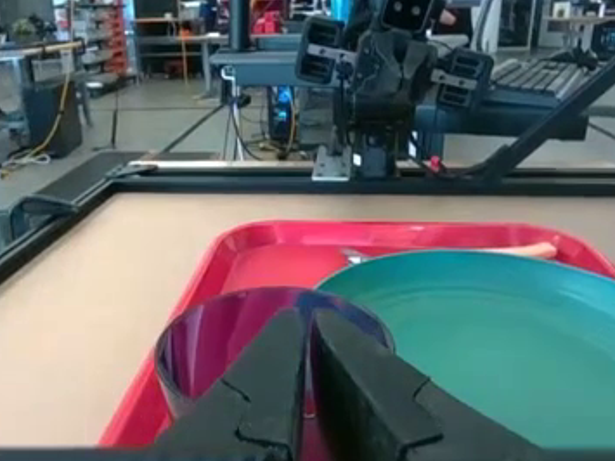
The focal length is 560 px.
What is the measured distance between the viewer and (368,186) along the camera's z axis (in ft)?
2.674

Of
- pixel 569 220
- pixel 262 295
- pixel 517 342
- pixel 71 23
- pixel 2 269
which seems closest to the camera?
pixel 262 295

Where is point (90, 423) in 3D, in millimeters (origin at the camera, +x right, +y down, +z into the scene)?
(-155, 138, 386)

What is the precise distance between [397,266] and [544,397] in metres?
0.141

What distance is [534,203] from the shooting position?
2.562ft

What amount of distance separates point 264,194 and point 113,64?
4.623 meters

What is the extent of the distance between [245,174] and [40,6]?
468.7 centimetres

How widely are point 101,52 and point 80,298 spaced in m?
4.849

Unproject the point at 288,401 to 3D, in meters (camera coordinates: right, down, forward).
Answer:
(-0.002, 0.021, 0.068)

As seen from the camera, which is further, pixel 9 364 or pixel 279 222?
pixel 279 222

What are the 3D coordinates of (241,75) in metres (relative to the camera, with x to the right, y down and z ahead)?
(-0.158, -0.367, 1.321)

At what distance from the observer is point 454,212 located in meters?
0.751

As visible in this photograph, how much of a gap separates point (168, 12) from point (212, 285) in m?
4.817

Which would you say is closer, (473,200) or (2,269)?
(2,269)

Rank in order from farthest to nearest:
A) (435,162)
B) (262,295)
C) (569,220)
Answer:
1. (435,162)
2. (569,220)
3. (262,295)

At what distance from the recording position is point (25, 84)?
14.695 feet

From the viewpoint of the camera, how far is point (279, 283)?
0.574m

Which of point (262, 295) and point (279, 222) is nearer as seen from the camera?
point (262, 295)

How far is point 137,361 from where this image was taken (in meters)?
0.457

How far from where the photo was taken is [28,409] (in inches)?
15.68

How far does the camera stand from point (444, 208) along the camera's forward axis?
76.5 centimetres

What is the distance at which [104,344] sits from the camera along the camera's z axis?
0.478m

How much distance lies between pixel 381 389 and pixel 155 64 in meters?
5.303
